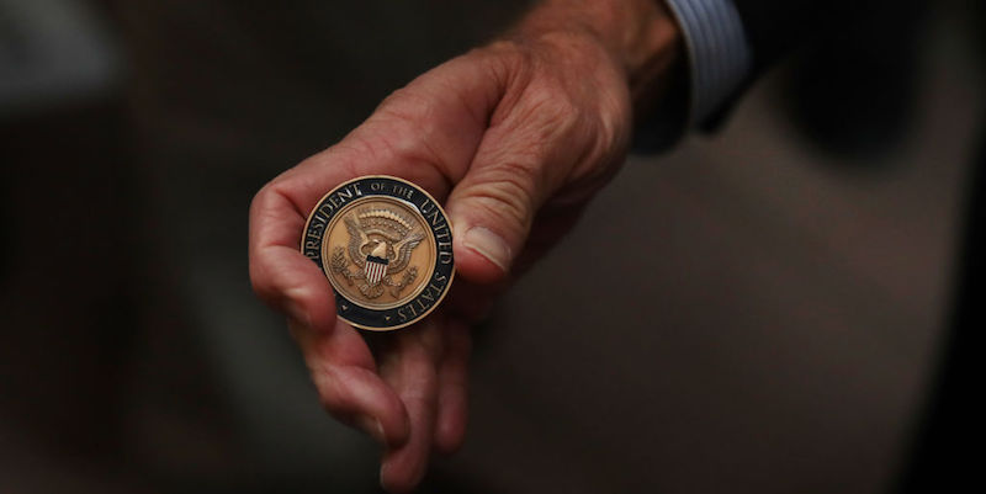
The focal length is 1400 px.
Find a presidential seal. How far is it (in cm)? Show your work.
Pixel: (381, 250)
Edges: (343, 184), (420, 318)
Apparent span = √((420 − 343)² + (318 − 184)²) = 155 px
Physical span ≈ 4.4 cm
Distance from the camera = focal length × physical span / apparent span = 1400 × 4.4 / 155 = 39.7 cm
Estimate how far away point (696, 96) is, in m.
0.500
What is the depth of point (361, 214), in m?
0.397
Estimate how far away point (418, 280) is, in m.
0.399
